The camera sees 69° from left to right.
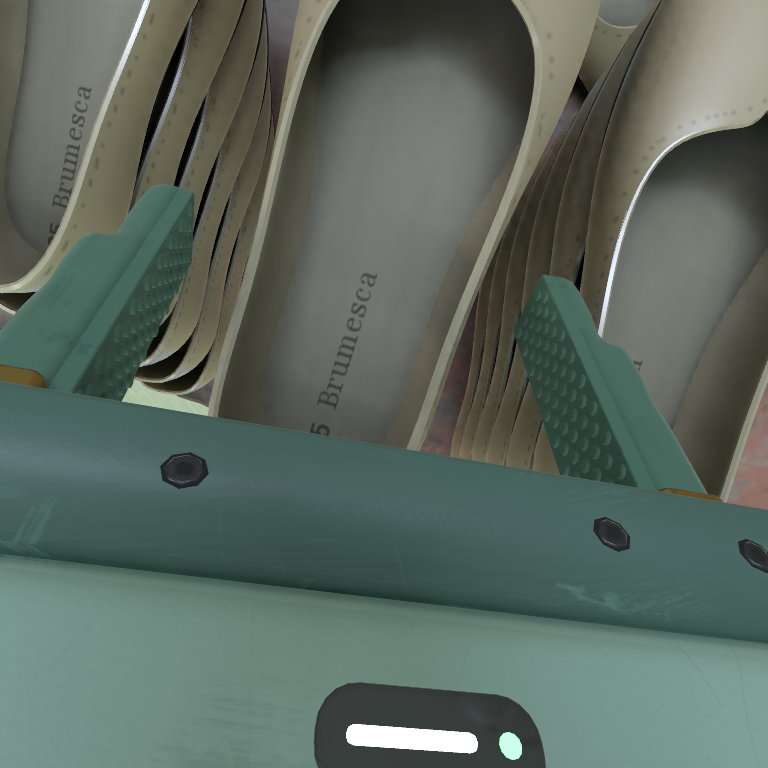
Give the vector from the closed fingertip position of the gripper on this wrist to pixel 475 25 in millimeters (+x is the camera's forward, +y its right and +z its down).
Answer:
(15, 31, -75)

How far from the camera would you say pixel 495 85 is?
167 mm

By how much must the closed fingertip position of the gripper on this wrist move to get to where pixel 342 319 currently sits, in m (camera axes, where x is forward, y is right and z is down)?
(0.023, -0.009, 0.011)

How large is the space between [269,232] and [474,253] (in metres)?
0.059

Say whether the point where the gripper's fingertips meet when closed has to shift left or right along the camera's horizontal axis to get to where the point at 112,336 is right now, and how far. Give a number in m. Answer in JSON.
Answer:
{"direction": "left", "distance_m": 0.041}

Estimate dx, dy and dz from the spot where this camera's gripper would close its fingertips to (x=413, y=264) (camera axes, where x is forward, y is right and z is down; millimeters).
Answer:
(22, 13, -6)

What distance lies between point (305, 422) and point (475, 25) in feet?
0.425

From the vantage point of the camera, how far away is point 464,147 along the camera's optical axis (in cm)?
16.9

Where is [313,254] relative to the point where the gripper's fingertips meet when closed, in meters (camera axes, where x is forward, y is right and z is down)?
(0.022, -0.018, -0.008)

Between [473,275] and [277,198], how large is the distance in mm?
60

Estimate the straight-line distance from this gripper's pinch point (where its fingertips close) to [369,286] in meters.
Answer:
0.023

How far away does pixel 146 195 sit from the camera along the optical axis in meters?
0.127

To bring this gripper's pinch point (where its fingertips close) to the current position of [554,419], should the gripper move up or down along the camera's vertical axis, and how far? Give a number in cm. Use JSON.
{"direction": "down", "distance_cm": 3.9}

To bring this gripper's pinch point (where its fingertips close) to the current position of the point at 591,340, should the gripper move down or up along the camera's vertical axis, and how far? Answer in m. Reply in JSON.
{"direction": "down", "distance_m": 0.021}

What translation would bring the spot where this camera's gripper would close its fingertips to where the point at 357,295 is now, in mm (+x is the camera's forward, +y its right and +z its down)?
(23, -4, 4)

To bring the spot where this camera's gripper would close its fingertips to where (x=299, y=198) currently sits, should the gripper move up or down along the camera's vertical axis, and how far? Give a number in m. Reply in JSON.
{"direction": "up", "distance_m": 0.024}

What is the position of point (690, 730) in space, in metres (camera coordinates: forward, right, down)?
(0.051, 0.028, 0.032)

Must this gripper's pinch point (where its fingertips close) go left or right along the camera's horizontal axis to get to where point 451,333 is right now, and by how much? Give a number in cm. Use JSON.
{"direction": "right", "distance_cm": 2.1}

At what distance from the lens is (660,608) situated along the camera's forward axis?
62 mm

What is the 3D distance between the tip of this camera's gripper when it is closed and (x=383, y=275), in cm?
2.3
